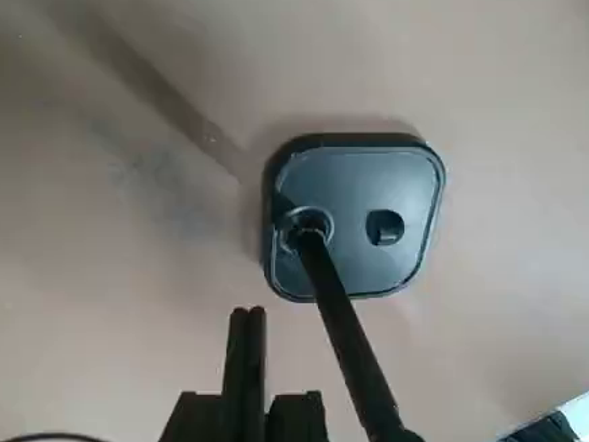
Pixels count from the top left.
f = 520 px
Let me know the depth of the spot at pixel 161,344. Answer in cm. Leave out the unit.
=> 41.5
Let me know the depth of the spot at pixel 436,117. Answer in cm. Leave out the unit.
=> 34.5
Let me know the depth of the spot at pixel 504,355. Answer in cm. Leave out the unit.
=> 50.7
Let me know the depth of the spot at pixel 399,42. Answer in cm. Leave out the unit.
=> 31.2
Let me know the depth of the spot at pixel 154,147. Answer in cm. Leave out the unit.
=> 32.0
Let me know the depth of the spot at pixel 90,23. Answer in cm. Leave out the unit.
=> 27.6
